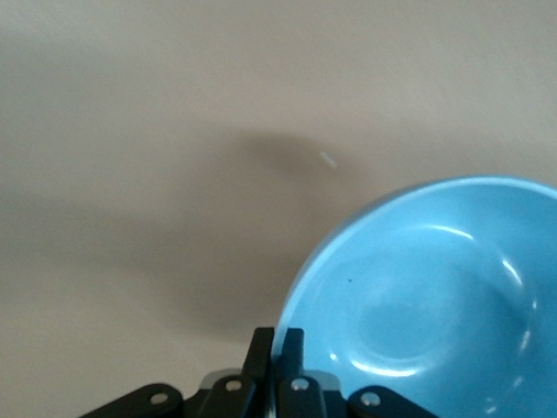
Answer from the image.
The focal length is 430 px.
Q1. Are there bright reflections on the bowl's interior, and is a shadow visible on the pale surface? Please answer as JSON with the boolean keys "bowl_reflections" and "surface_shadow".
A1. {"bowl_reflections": true, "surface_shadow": true}

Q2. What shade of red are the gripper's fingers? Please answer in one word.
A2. Black

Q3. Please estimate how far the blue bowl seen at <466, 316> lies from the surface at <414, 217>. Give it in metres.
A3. 0.054 meters

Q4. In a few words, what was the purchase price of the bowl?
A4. Cannot be determined from the photo.

